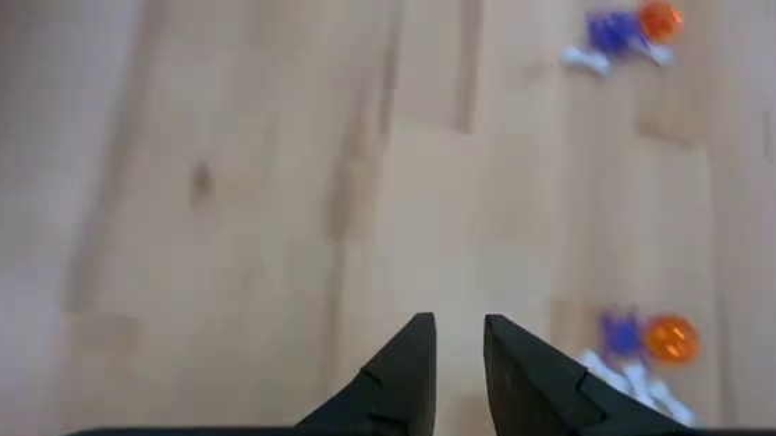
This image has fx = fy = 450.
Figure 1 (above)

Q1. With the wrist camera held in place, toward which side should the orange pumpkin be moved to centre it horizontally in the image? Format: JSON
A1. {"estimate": "left"}

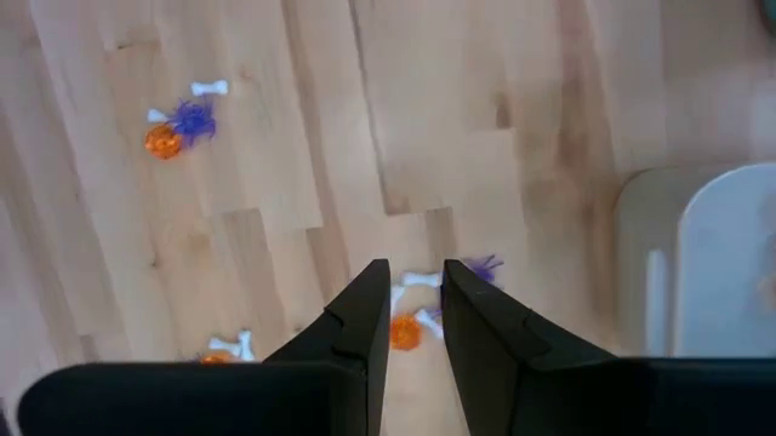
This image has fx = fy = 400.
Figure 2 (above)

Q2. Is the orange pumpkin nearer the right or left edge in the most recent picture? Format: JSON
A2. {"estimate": "left"}

